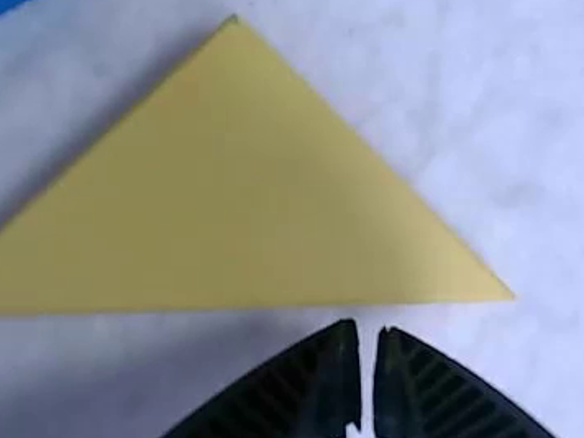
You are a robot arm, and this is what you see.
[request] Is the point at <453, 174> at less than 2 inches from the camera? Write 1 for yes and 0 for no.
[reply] 0
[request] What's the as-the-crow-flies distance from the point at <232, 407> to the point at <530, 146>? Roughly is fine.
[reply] 3 inches.
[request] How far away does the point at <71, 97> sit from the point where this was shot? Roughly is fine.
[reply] 5 inches.
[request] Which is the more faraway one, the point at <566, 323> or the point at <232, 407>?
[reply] The point at <566, 323>.
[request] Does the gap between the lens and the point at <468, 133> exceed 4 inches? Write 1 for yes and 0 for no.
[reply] 1
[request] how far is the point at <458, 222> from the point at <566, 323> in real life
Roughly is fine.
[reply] 1 inch.
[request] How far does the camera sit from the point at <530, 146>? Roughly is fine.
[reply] 6 inches.
